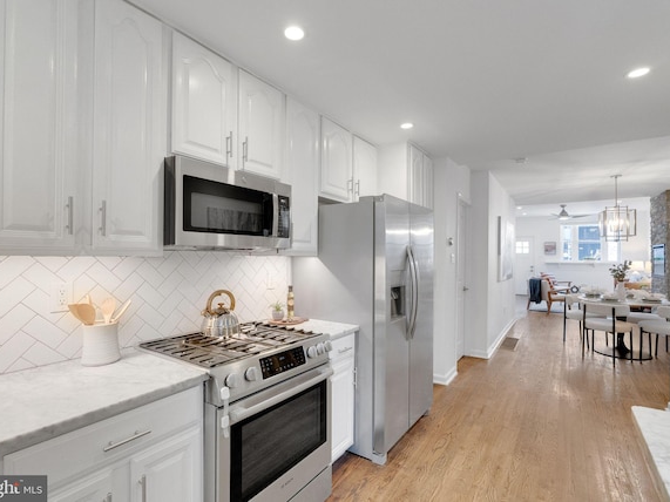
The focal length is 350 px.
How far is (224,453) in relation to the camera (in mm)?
1491

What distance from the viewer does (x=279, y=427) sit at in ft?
5.80

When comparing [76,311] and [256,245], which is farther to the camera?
[256,245]

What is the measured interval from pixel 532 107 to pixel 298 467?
282 centimetres

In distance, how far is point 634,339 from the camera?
5.81 metres

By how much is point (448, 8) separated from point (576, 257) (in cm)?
1160

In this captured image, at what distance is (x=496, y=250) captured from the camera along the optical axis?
542cm

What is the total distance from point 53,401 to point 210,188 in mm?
1049

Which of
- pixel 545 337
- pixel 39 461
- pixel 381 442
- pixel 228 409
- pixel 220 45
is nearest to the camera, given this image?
pixel 39 461

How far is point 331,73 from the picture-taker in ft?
6.98

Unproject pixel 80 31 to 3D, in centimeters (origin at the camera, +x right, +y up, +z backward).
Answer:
(-99, 86, -140)

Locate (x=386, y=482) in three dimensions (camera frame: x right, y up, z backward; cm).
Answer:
(33, -147, -223)

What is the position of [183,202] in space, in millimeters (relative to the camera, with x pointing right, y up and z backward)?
(-700, 225, -1655)

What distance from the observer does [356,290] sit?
2451 mm

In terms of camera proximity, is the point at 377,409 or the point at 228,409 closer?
the point at 228,409

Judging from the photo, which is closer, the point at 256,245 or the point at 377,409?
the point at 256,245

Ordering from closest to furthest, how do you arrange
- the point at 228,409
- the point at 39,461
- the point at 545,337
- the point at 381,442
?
the point at 39,461, the point at 228,409, the point at 381,442, the point at 545,337

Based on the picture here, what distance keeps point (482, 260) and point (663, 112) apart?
2.60m

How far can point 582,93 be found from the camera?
2321mm

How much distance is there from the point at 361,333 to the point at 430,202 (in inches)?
78.2

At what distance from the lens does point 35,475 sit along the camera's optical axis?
40.6 inches

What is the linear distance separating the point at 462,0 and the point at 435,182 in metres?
2.58

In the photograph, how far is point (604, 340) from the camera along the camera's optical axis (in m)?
5.76
